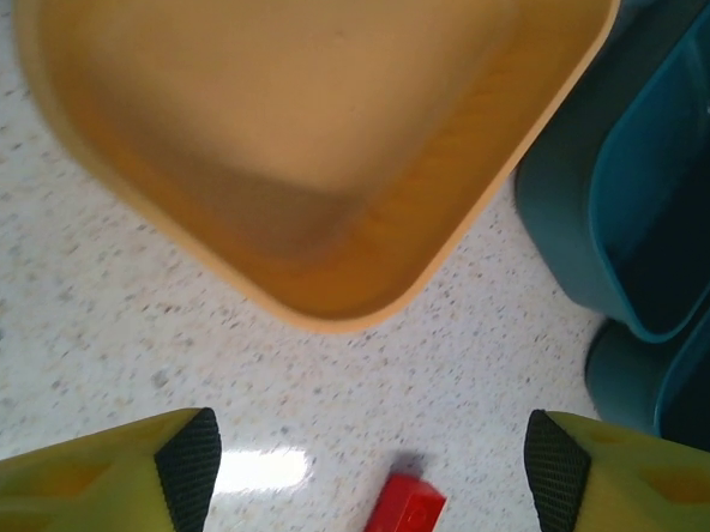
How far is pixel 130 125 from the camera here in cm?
18.6

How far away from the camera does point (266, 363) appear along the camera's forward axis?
238 millimetres

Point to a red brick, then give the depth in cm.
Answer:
(395,520), 27.4 cm

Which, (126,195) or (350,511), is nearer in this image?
(126,195)

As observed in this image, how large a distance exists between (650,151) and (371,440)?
30.2cm

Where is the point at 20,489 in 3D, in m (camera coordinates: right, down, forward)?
(-0.044, 0.029, 0.062)

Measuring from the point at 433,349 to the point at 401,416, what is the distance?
0.05m

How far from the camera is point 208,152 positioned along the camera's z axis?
20.3 centimetres

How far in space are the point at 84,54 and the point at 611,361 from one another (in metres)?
0.37

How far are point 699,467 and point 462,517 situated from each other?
30.9 cm

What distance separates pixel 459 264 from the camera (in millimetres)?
289

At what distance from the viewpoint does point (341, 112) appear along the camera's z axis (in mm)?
228

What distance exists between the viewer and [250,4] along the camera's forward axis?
0.20 metres

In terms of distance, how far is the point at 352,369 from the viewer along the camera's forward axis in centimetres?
26.4

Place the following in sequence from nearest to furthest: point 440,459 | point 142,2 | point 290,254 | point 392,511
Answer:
point 142,2 → point 290,254 → point 392,511 → point 440,459

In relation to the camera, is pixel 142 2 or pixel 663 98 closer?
pixel 142 2

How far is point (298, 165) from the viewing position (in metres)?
0.22

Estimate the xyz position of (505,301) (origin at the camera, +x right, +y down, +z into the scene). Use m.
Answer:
(0.102, 0.024, 0.315)
